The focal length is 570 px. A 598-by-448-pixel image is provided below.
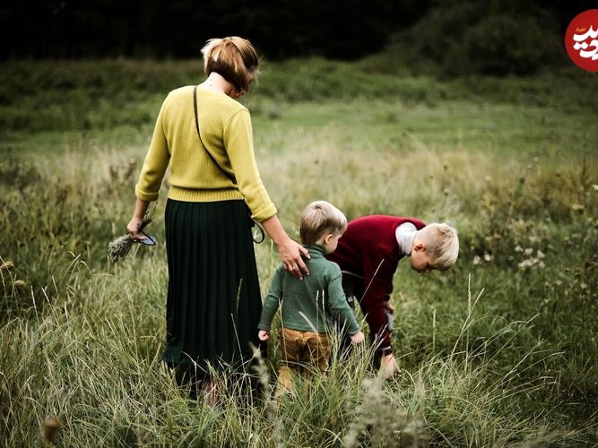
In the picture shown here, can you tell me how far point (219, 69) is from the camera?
2.55 metres

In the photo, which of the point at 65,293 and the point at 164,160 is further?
the point at 65,293

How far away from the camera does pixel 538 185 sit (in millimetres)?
6774

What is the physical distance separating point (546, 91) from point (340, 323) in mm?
14606

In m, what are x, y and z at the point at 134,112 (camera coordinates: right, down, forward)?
(-3.68, -2.50, 12.90)

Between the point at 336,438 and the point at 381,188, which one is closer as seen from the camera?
the point at 336,438

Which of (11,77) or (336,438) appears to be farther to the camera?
(11,77)

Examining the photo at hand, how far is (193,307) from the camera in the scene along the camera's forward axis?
9.03ft

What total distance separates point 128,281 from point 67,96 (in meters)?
12.5

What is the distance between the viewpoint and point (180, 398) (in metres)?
2.61

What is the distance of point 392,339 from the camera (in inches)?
150

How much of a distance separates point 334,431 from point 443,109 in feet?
42.5

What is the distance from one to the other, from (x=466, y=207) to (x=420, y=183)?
2.81ft

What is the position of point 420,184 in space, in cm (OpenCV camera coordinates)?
(148, -49, 703)

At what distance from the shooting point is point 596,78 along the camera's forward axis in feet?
53.9

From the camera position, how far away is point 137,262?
15.0 feet

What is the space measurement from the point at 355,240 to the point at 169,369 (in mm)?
1192

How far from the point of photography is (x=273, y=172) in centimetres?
752

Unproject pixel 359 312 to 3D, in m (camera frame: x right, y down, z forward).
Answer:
(0.40, 0.58, 3.80)

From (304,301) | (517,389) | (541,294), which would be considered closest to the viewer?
(304,301)

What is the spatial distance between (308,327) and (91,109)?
12.0 metres

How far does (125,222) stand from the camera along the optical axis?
5.45 metres

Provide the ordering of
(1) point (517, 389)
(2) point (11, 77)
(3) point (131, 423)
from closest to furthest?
(3) point (131, 423), (1) point (517, 389), (2) point (11, 77)
